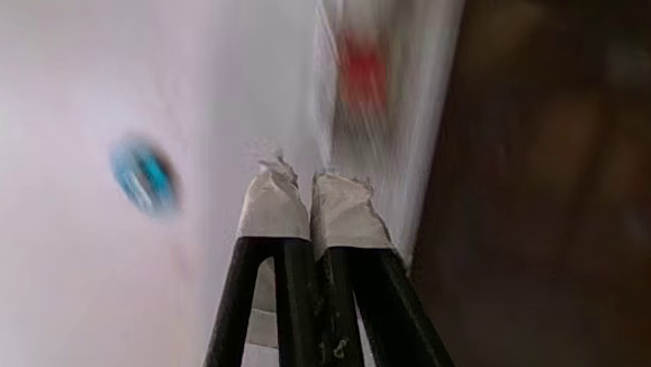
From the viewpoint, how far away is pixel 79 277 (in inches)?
24.89

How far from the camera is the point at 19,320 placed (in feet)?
2.291

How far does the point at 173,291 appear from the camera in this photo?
1.938ft

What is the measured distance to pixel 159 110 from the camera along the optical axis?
0.516 metres

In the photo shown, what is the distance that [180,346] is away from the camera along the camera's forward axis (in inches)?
24.25

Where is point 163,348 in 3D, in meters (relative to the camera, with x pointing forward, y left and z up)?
(0.629, 0.145, -0.146)

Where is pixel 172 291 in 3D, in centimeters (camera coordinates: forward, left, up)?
(59.2, 12.8, -8.9)

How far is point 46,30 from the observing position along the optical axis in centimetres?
52.5

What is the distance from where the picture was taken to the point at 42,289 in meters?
0.664

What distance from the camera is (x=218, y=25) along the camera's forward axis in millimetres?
454

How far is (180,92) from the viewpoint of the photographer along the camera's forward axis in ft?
1.642
